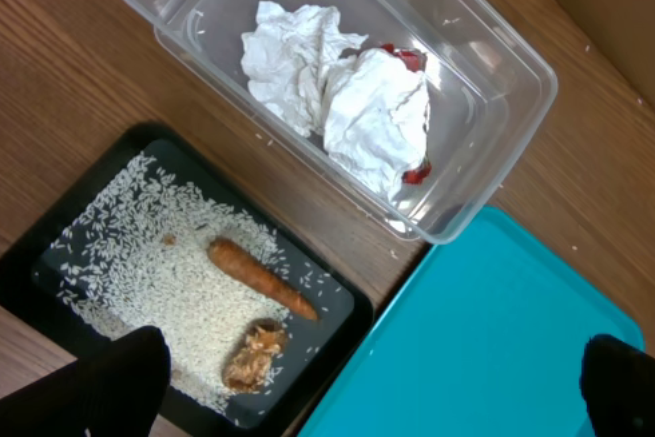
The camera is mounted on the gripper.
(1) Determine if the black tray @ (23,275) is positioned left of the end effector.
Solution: Yes.
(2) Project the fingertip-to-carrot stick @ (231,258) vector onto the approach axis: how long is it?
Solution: In the pointing direction, the distance still to close between the jaws and the carrot stick @ (231,258) is 25.0 centimetres.
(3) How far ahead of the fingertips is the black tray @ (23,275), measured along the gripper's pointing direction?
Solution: Counting only the direction the gripper points, the black tray @ (23,275) is ahead of the jaw tips by 22.5 centimetres.
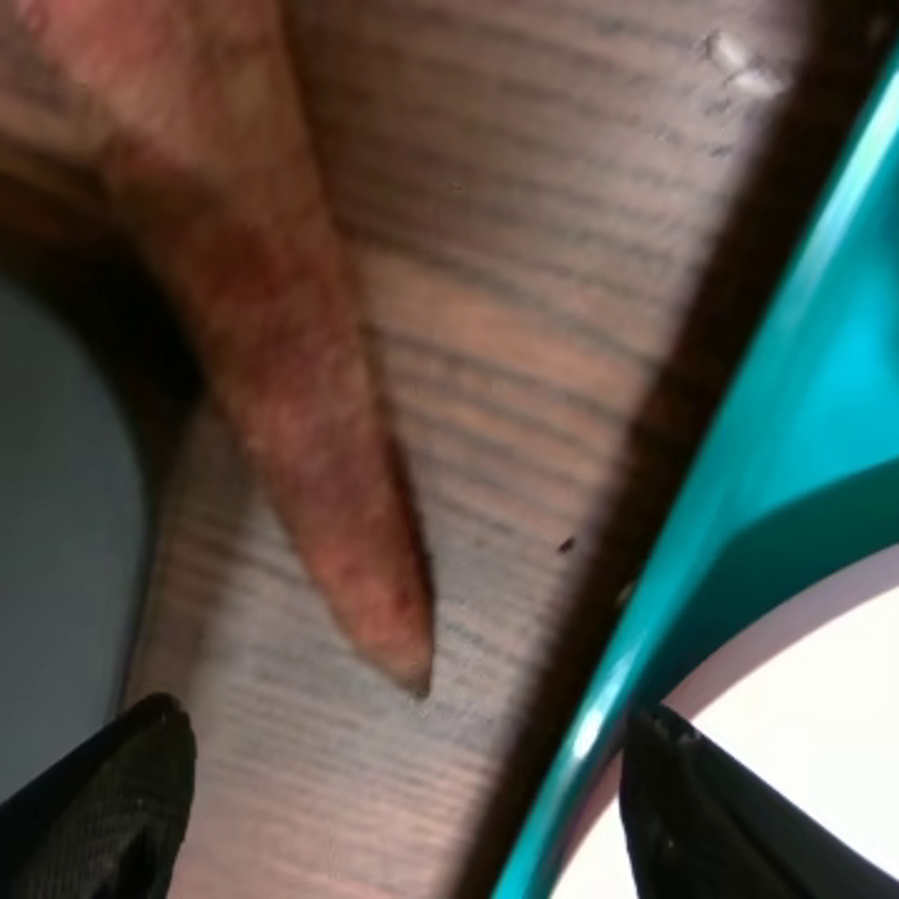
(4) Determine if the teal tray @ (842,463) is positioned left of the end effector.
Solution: No.
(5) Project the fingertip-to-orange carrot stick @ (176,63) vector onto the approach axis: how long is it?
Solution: In the pointing direction, the distance still to close between the jaws and the orange carrot stick @ (176,63) is 2.4 centimetres.
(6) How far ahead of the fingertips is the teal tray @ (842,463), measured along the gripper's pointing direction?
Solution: Counting only the direction the gripper points, the teal tray @ (842,463) is ahead of the jaw tips by 3.5 centimetres.
